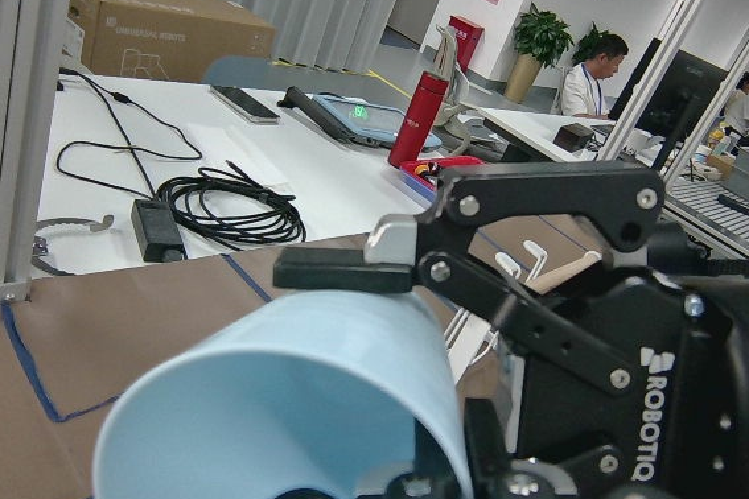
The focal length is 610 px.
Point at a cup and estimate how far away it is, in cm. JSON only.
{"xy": [293, 398], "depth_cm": 18.1}
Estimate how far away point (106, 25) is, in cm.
257.5
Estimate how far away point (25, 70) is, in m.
0.431
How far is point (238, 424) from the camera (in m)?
0.170
